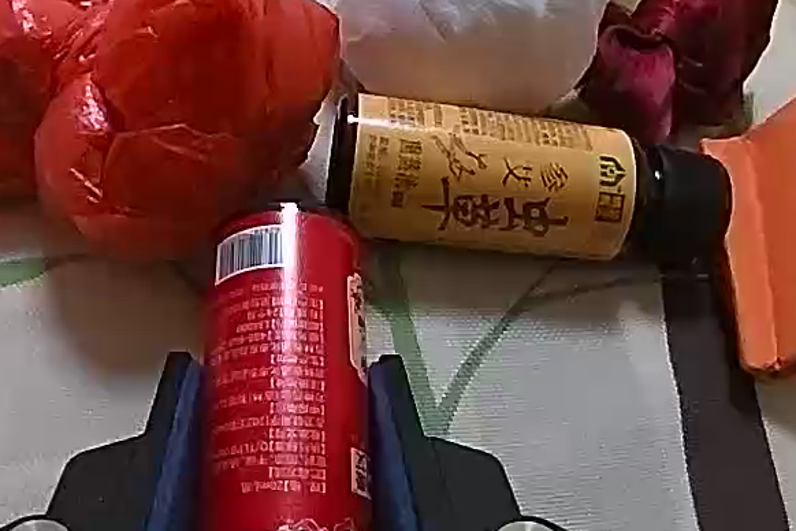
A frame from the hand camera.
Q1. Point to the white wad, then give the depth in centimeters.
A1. x=468, y=13, 13.9cm

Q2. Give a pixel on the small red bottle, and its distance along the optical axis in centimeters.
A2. x=286, y=389, 10.5cm

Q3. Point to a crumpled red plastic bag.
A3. x=134, y=100

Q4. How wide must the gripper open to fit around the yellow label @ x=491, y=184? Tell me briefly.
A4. Looks like 2.3cm.

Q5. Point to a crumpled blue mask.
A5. There isn't a crumpled blue mask in this view.

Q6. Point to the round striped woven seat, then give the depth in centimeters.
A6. I can't find the round striped woven seat in this picture.

